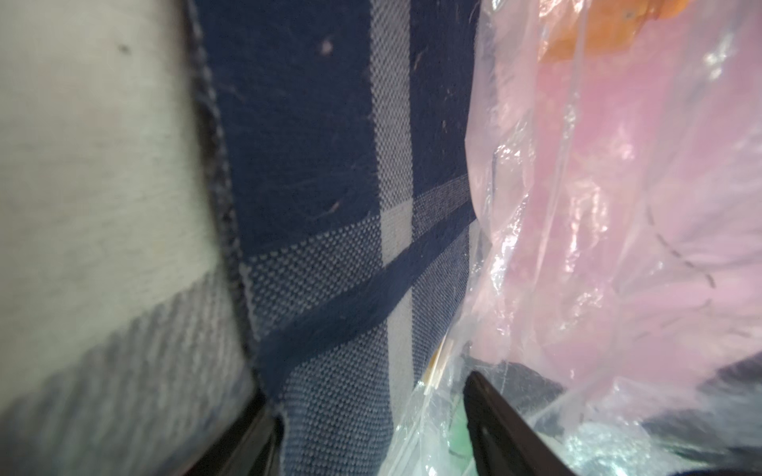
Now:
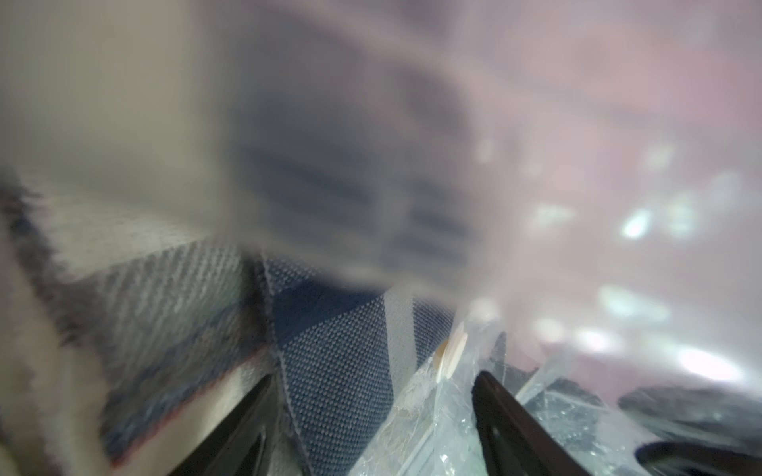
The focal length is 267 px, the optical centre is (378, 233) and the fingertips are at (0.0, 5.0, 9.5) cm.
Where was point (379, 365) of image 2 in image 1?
[379, 399]
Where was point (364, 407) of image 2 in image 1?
[362, 450]
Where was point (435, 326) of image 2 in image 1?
[430, 340]
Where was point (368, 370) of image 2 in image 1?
[367, 407]
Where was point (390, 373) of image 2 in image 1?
[390, 405]
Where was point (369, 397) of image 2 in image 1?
[367, 437]
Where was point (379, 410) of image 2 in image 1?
[379, 450]
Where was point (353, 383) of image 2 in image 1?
[349, 424]
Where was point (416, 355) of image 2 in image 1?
[414, 373]
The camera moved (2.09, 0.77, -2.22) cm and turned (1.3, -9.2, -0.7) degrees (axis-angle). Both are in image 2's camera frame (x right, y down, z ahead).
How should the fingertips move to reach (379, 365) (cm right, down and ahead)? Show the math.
In image 1: (379, 399)
Lens distortion: small
Corrected for the turn = (379, 399) rotated by (-1.3, 9.2, 0.7) degrees = (420, 410)
Parallax in y = 410 - 365 = 45 px
Pixels from centre = 410 - 233 = 177 px
Depth = (focal length * move down - pixels from centre * move ahead) / parallax = (267 * 0.77 - 177 * (-2.22)) / 45 = (205.59 - (-392.94)) / 45 = 598.53 / 45 = 13.3 cm
Right of the camera: about 0.1 cm
Down from the camera: about 6.1 cm
From the fingertips = (right, down, depth) - fingertips = (0.1, 6.1, 13.3) - (0.0, 5.0, 9.5) = (0.1, 1.1, 3.8) cm
If I closed now, would that point be between the fingertips? no
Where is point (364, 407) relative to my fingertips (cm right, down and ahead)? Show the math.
In image 1: (362, 450)
Lens distortion: small
Corrected for the turn = (362, 450) rotated by (-1.3, 9.2, 0.7) degrees = (402, 461)
Parallax in y = 461 - 407 = 54 px
Pixels from centre = 461 - 233 = 228 px
Depth = (focal length * move down - pixels from centre * move ahead) / parallax = (267 * 0.77 - 228 * (-2.22)) / 54 = (205.59 - (-506.16)) / 54 = 711.75 / 54 = 13.2 cm
Right of the camera: about -0.7 cm
Down from the camera: about 8.0 cm
From the fingertips = (right, down, depth) - fingertips = (-0.7, 8.0, 13.2) - (0.0, 5.0, 9.5) = (-0.7, 3.0, 3.7) cm
If I closed now, would that point be between the fingertips? no
